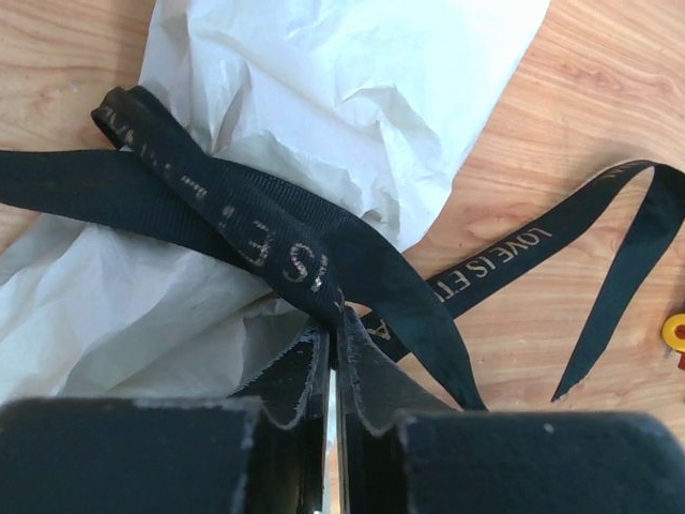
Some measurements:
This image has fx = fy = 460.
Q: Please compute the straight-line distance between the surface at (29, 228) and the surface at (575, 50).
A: 24.3cm
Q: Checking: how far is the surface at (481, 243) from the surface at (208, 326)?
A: 13.8cm
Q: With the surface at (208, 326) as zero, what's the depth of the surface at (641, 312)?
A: 17.5cm
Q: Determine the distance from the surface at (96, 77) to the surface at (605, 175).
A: 25.1cm
